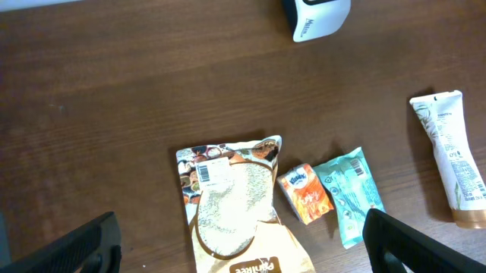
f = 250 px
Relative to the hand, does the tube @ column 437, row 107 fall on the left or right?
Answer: right
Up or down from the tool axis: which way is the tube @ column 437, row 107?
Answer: down
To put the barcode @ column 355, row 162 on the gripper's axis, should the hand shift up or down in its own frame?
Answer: down
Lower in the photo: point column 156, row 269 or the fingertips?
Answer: point column 156, row 269
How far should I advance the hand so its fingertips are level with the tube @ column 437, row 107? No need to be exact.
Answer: around 31 cm
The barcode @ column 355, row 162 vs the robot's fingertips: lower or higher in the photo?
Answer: higher
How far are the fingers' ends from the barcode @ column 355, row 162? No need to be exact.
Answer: around 31 cm
